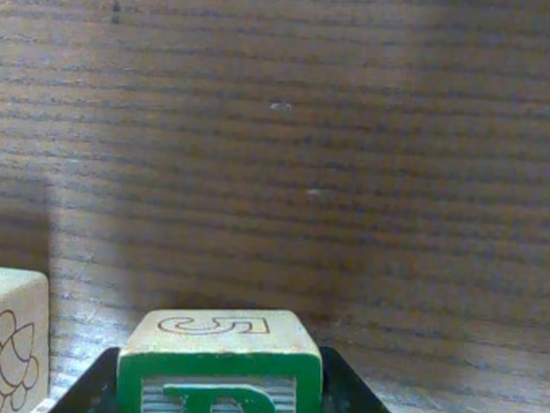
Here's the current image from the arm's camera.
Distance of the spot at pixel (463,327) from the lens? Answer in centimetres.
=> 10.5 cm
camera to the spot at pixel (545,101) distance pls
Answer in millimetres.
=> 99 mm
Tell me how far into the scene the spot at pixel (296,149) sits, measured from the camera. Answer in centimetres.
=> 10.3 cm
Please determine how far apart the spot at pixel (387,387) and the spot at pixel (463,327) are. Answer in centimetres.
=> 1.9 cm
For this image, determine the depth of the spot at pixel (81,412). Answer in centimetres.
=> 7.1 cm
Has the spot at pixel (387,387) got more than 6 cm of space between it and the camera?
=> Yes
